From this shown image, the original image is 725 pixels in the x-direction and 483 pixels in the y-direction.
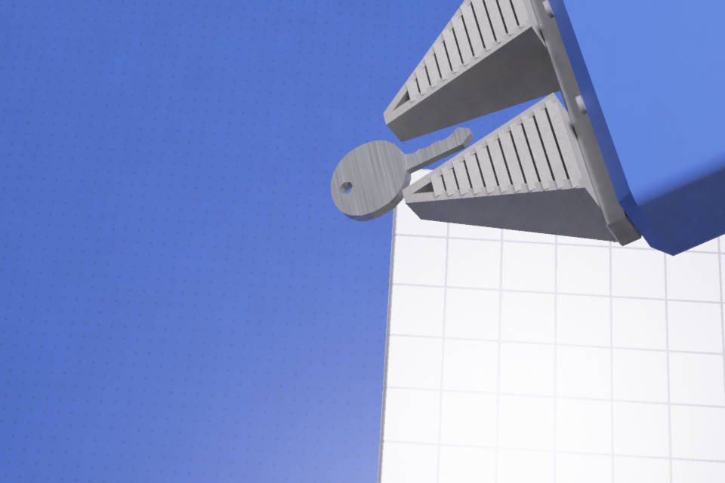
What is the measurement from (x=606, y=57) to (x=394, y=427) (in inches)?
14.35

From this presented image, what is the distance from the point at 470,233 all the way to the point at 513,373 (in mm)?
77

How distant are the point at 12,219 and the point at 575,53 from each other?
122.0 centimetres

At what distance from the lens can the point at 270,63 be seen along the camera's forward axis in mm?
1623

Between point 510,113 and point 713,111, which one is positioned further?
point 510,113

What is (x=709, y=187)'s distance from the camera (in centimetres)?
36.2

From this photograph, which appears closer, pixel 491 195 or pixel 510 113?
pixel 491 195

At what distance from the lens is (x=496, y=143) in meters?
0.395

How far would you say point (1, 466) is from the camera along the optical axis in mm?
1427

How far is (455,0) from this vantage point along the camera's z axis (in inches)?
65.32

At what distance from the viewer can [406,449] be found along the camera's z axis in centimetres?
71.5

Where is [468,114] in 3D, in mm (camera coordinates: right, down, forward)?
(30, -36, 427)

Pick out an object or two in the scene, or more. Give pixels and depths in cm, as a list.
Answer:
- key (384, 173): 42.1 cm

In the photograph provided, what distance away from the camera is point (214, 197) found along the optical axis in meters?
1.552

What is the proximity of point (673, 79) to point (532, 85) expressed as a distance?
2.29 inches

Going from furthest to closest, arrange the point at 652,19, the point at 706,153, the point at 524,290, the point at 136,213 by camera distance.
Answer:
the point at 136,213, the point at 524,290, the point at 652,19, the point at 706,153

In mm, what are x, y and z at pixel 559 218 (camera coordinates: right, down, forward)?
(51, -6, 391)

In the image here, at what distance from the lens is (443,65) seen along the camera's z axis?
1.371 feet
